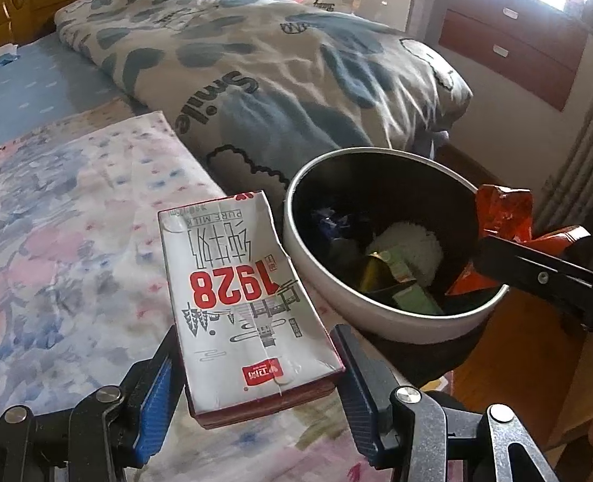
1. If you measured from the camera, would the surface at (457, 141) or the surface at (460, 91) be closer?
The surface at (460, 91).
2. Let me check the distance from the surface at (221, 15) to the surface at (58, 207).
751 mm.
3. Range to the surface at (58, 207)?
247 mm.
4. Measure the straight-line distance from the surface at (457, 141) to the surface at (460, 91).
1170 mm.
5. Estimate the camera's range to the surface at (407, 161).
325 mm.
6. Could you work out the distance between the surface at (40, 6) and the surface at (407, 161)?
2220 mm.
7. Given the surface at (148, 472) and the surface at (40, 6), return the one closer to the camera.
The surface at (148, 472).
